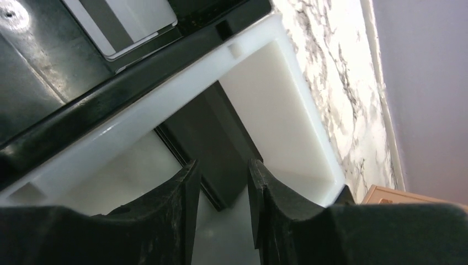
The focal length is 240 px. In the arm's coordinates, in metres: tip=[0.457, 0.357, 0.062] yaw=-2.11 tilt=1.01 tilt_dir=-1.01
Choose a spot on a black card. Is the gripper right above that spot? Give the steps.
Black card: pixel (210, 132)
Spot straight below the gripper: (195, 157)
Offset right in the picture ≈ 0.006 m
Offset up in the picture ≈ 0.019 m
Picture right, in the arm's axes = (cos(yaw), sin(yaw)) = (cos(-2.11), sin(-2.11)) = (-0.513, -0.858)
Picture up, in the arm's axes = (-sin(yaw), cos(yaw)) = (0.858, -0.513)
Move = offset right × picture right + offset up × picture up = 0.006 × (-0.513, -0.858) + 0.019 × (0.858, -0.513) = (0.013, -0.015) m
New position = tip + move = (0.457, 0.357) + (0.013, -0.015) = (0.470, 0.342) m
Length of the move = √(0.013² + (-0.015)²) = 0.01985 m
Lined up (within 0.02 m)? 0.01985 < 0.02, so yes
